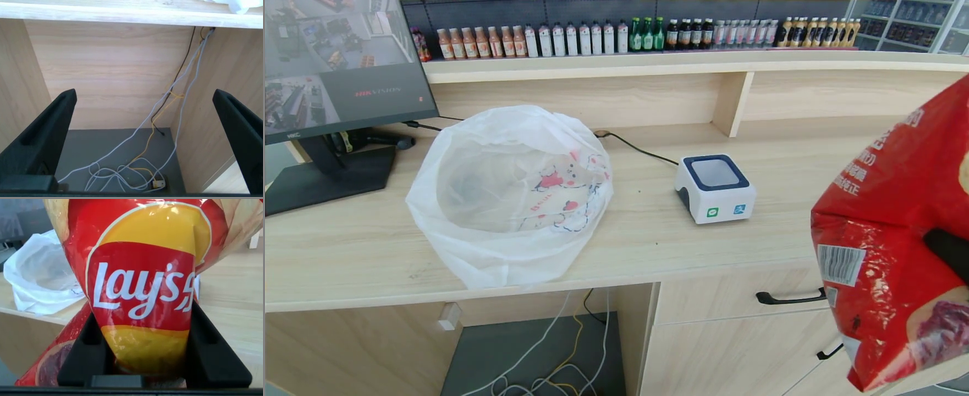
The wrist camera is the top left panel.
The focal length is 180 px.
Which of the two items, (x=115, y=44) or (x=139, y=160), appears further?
(x=139, y=160)

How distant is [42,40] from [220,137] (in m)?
0.797

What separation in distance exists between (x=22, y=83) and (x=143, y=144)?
732 millimetres

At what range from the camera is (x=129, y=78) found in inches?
36.53

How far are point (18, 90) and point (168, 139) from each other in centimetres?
86.3

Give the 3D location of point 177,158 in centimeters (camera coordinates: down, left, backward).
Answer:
(35.8, -27.1, -109.2)

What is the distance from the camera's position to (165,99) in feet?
3.402

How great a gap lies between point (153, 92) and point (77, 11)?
2.633ft

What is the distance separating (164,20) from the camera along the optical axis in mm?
242

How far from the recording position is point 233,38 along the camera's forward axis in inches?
24.54

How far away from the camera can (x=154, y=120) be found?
1.165 m

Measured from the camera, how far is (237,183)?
0.736 m

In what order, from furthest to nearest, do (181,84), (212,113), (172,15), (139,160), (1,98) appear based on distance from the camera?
(139,160) > (181,84) > (212,113) > (1,98) > (172,15)

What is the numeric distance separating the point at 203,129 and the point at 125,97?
429 millimetres

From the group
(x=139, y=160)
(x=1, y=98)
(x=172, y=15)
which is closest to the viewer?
(x=172, y=15)

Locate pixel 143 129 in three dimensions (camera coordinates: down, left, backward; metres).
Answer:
(0.204, -0.080, -1.202)

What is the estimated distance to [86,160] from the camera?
104.9 centimetres

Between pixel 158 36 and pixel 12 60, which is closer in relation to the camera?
pixel 12 60

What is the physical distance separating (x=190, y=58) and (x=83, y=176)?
814 millimetres

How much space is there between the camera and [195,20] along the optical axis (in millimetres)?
240

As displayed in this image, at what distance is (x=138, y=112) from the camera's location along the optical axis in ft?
3.614

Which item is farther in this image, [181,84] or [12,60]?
[181,84]

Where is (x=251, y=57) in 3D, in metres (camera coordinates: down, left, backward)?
(-0.121, -0.352, -0.547)
